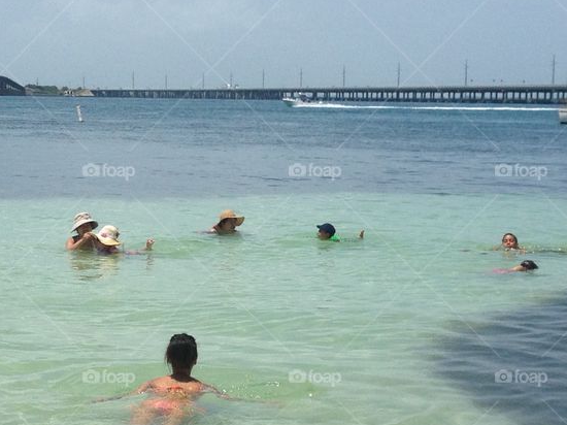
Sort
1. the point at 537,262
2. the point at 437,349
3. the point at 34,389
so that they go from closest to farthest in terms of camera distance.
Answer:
the point at 34,389 < the point at 437,349 < the point at 537,262

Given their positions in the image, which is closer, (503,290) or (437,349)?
(437,349)

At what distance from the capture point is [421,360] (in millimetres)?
11476

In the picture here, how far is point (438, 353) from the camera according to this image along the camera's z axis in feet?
38.8

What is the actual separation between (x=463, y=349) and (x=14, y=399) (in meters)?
5.50

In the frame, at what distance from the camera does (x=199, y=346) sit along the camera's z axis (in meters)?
11.8

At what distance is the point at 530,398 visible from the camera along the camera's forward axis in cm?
999

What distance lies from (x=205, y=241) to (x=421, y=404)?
11.3m

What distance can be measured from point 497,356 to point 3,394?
18.9 feet

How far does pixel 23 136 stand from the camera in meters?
66.3

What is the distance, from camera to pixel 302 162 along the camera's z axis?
159 ft

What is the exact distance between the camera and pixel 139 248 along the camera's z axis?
1984 cm

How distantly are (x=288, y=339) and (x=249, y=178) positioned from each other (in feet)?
85.5

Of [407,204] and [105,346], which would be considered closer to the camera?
[105,346]

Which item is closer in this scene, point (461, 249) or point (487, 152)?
point (461, 249)

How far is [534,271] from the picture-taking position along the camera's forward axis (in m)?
17.3

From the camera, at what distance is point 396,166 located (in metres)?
45.5

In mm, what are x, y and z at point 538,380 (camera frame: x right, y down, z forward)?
(2833, 1860, 10647)

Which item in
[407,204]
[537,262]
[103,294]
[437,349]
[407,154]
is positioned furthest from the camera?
[407,154]

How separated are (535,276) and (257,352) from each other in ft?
23.7

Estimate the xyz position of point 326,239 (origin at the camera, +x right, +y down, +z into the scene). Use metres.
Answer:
(0.92, 0.59, 20.76)

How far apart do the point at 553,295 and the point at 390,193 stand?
689 inches

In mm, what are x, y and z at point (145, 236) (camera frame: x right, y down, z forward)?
(-3084, 545, 21672)
